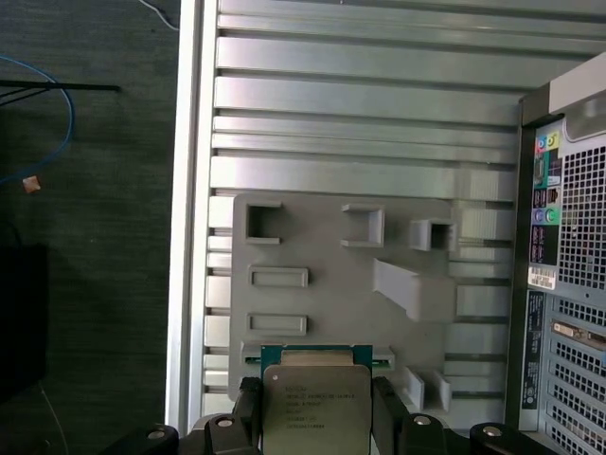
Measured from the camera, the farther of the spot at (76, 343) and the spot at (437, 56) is the spot at (76, 343).
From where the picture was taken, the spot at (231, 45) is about 37.1 centimeters away.
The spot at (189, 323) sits 38.0 centimeters from the camera.
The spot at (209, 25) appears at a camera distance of 37.0 centimeters.
